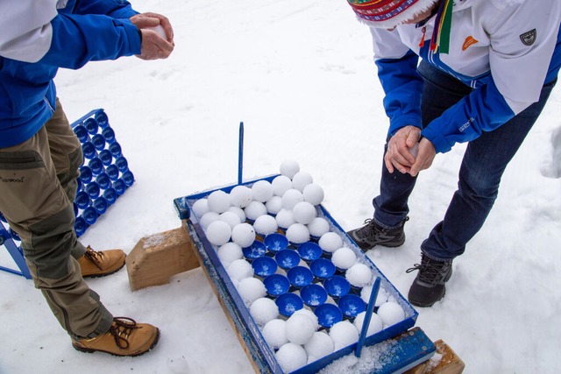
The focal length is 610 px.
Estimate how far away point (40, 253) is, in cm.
183.9
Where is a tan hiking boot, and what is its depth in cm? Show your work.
Location: (122, 339)
Endpoints: (72, 345), (159, 334)
Size in pixels = sqrt((159 - 72)**2 + (345 - 334)**2) = 88 px
Real size ~ 29.8 cm
Depth = focal length * real size / size in pixels = 610 * 29.8 / 88 = 206.6 cm
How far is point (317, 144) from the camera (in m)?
3.23
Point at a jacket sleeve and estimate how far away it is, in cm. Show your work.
Location: (398, 80)
Endpoints: (386, 30), (408, 124)
Size in pixels = sqrt((408 - 386)**2 + (124 - 30)**2) = 97 px
Real size ~ 34.0 cm
Depth = focal length * real size / size in pixels = 610 * 34.0 / 97 = 213.8 cm
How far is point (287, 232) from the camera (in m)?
2.22
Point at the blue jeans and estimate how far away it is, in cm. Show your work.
Location: (471, 171)
Endpoints: (422, 250), (555, 80)
Size in pixels = sqrt((555 - 422)**2 + (250 - 80)**2) = 216 px
Real size ~ 76.1 cm
Depth = focal length * real size / size in pixels = 610 * 76.1 / 216 = 214.9 cm
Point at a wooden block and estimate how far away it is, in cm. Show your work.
Location: (160, 258)
Endpoints: (129, 276), (191, 241)
Size in pixels = sqrt((191 - 129)**2 + (276 - 241)**2) = 71 px
Real size ~ 26.6 cm
Depth = focal length * real size / size in pixels = 610 * 26.6 / 71 = 228.5 cm
